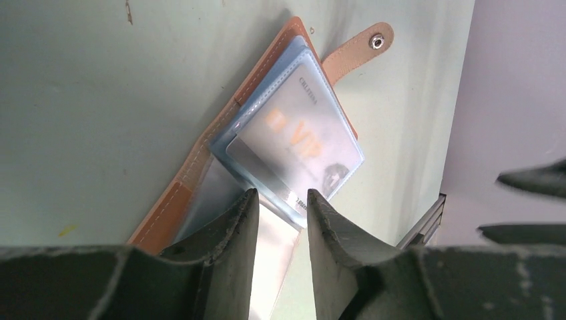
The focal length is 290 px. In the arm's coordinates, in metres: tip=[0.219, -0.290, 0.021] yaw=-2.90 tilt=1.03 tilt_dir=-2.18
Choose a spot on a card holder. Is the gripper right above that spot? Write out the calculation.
Card holder: at (152, 237)
Going straight down, the gripper lands at: (274, 192)
Gap right in the image ≈ -0.061 m
Gap up in the image ≈ -0.001 m
Image right, in the arm's axes = (cos(yaw), sin(yaw)) = (cos(-2.90), sin(-2.90)) = (-0.971, -0.239)
Image up, in the arm's axes = (-sin(yaw), cos(yaw)) = (0.239, -0.971)
Move = gap right × image right + gap up × image up = -0.061 × (-0.971, -0.239) + (-0.001) × (0.239, -0.971) = (0.059, 0.016) m
Goal = tip + move = (0.219, -0.290) + (0.059, 0.016) = (0.278, -0.274) m
Length of the move = √(0.059² + 0.016²) = 0.061 m
Lined up (within 0.02 m)? 0.061 ≥ 0.02, so no
